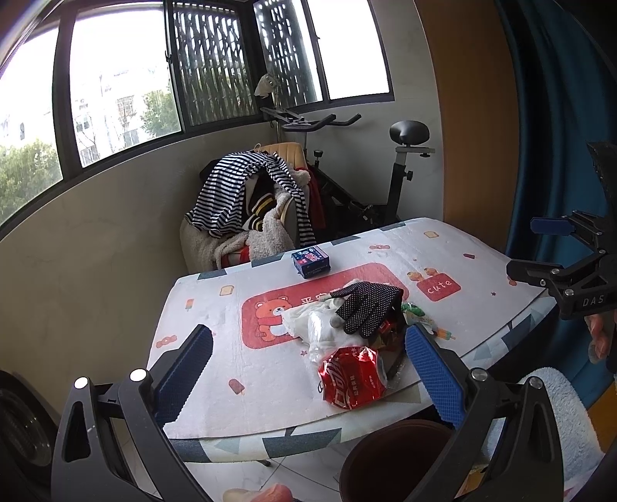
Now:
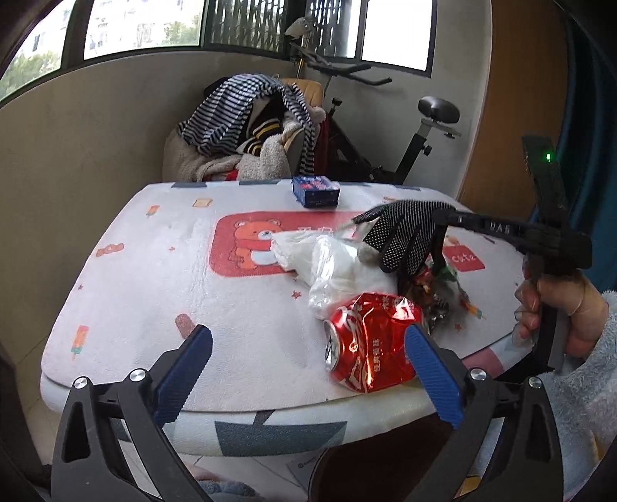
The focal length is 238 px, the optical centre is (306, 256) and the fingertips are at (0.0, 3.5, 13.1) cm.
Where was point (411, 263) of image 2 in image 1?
[367, 328]
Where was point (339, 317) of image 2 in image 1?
[323, 367]
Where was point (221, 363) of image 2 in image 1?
[261, 405]
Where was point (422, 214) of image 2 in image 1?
[379, 293]
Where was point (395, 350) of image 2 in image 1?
[365, 380]
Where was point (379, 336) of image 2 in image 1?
[354, 373]
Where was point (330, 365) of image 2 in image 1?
[323, 396]
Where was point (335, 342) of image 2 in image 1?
[322, 382]
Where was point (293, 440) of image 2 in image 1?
[309, 442]
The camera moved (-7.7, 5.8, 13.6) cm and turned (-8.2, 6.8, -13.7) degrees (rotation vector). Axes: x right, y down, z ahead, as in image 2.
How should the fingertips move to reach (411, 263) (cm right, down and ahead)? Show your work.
In image 1: (367, 328)
Lens distortion: small
Corrected for the turn = (367, 328) rotated by (8.2, -6.8, 13.7) degrees = (323, 300)
Parallax in x = 323 − 411 = -88 px
Pixels from centre = 323 − 306 = 17 px
Depth = (focal length × move right − pixels from centre × move ahead) ÷ parallax = (238 × (-7.7) − 17 × 13.6) ÷ (-88) = (-1832.6 − 231.2) ÷ (-88) = -2063.8 ÷ (-88) = 23.5 cm
Right of the camera ≈ 11.0 cm
Down from the camera ≈ 0.7 cm
From the fingertips = (right, down, depth) − fingertips = (11.0, 0.7, 23.5) − (0.0, 3.5, 13.1) = (11.0, -2.8, 10.4) cm
Between the fingers? no
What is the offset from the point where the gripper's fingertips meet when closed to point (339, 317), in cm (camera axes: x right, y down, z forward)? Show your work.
In image 1: (323, 367)
Lens distortion: small
Corrected for the turn = (323, 367) rotated by (8.2, -6.8, 13.7) degrees = (273, 326)
Parallax in x = 273 − 339 = -66 px
Pixels from centre = 273 − 306 = -33 px
Depth = (focal length × move right − pixels from centre × move ahead) ÷ parallax = (238 × (-7.7) − (-33) × 13.6) ÷ (-66) = (-1832.6 − (-448.8)) ÷ (-66) = -1383.8 ÷ (-66) = 21.0 cm
Right of the camera ≈ 3.0 cm
Down from the camera ≈ 5.5 cm
From the fingertips = (right, down, depth) − fingertips = (3.0, 5.5, 21.0) − (0.0, 3.5, 13.1) = (3.0, 2.0, 7.9) cm
Between the fingers? no
